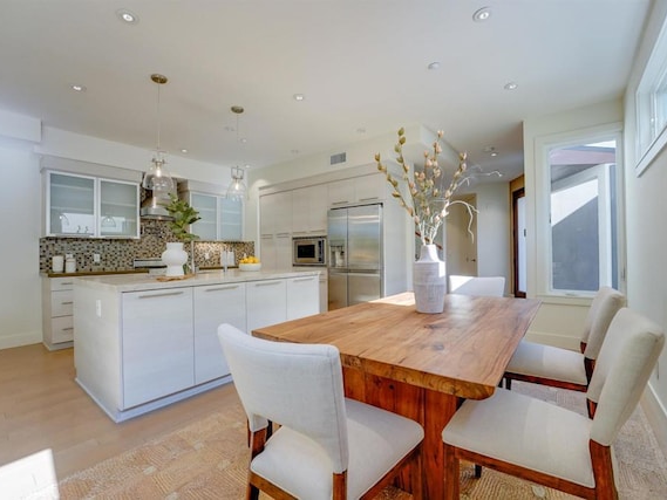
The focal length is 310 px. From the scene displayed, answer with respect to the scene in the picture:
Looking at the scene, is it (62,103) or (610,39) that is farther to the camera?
(62,103)

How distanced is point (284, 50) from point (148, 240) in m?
3.93

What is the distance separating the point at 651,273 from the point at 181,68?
392 centimetres

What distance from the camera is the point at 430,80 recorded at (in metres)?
2.88

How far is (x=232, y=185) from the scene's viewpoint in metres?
3.30

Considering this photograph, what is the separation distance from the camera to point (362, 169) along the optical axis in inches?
171

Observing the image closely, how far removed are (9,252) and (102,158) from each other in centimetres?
158

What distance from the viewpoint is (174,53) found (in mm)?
2469

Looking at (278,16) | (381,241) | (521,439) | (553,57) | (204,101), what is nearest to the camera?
(521,439)

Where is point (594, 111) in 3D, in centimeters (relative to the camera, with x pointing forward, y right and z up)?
(341, 281, 149)

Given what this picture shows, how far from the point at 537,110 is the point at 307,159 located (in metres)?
3.16

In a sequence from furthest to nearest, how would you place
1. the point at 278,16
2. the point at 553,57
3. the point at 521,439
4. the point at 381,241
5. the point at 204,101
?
1. the point at 381,241
2. the point at 204,101
3. the point at 553,57
4. the point at 278,16
5. the point at 521,439

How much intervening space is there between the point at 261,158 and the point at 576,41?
4225 millimetres

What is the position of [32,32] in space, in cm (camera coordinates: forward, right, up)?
(222, -215, 155)

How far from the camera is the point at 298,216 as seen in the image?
519cm

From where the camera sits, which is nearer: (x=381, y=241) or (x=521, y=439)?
(x=521, y=439)

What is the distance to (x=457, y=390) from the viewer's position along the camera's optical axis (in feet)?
2.66

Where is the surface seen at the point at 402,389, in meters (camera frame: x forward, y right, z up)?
(1.25, 0.27, -0.56)

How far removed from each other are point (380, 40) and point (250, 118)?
1.90 metres

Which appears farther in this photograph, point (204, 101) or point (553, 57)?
point (204, 101)

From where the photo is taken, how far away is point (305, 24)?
2.18 meters

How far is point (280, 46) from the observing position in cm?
241

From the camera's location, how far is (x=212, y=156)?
16.9ft
